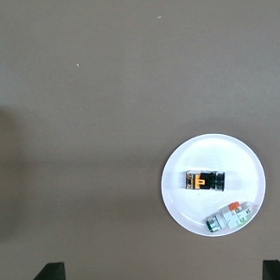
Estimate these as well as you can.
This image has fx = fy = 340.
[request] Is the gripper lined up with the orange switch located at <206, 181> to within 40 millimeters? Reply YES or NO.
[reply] NO
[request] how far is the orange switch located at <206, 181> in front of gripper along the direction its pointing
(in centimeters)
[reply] 40.3
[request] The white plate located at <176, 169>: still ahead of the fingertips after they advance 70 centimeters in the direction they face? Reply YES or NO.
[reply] NO
